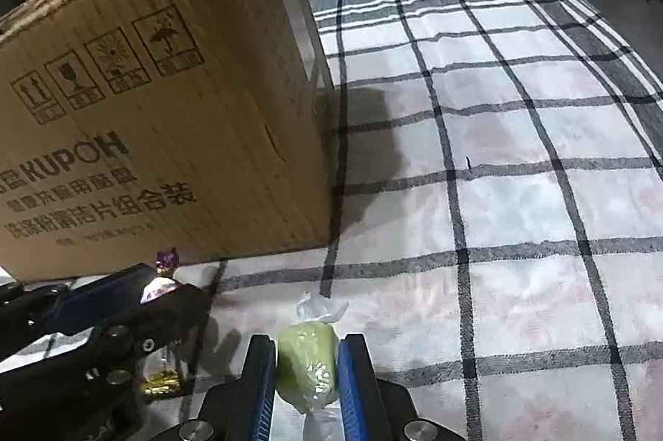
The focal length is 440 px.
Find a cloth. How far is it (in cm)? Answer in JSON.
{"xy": [543, 256], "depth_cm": 17.4}
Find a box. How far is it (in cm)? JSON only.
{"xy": [142, 108], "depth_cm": 15.2}
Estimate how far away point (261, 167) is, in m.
0.174
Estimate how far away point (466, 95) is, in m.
0.258
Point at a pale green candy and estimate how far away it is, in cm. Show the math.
Position in the image: (305, 377)
Opposite edges: (306, 321), (306, 412)
Span in the image = 412 - 321 = 91 px
Real span ≈ 2.7 cm
Distance = focal length × real span / span in the image = 440 × 2.7 / 91 = 13.1 cm
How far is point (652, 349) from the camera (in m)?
0.130
